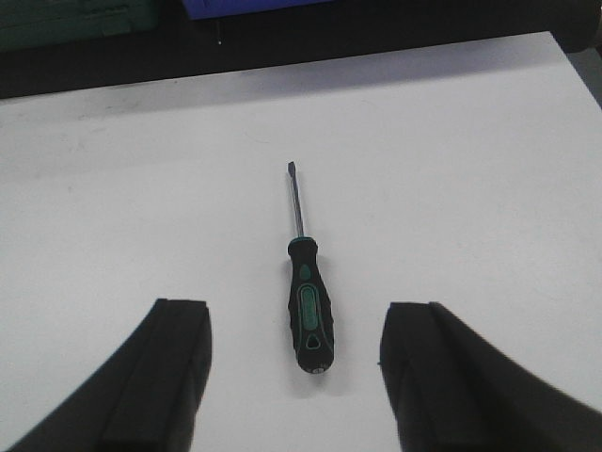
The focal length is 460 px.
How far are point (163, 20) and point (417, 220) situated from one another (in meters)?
0.418

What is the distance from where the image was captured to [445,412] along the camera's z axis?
77 mm

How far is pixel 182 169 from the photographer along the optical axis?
19.05 inches

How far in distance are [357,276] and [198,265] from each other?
137 millimetres

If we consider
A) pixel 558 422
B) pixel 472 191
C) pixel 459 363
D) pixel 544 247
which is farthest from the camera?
pixel 472 191

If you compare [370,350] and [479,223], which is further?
[479,223]

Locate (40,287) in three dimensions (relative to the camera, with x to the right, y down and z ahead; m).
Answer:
(-0.228, 0.067, 0.413)

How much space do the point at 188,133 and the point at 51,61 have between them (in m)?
0.235

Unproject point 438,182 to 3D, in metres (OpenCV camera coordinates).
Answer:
(0.126, -0.026, 0.427)

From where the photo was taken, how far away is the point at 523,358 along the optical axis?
1.052 feet

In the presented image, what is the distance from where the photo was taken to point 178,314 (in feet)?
0.356

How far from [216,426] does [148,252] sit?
0.555 feet

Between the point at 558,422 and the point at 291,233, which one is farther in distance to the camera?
the point at 291,233

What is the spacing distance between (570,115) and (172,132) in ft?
1.343

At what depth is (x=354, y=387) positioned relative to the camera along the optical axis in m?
0.324

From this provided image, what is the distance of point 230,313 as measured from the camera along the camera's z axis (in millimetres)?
372

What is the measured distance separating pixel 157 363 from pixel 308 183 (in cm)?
36.4

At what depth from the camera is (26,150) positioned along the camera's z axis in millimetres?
538

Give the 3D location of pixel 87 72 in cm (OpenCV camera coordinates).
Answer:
(-27.0, -17.6, 59.6)

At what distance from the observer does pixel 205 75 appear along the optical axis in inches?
22.89

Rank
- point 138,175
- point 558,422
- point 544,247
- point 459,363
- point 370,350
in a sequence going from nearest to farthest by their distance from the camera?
point 558,422 < point 459,363 < point 370,350 < point 544,247 < point 138,175

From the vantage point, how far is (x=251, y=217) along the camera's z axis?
43.1 cm
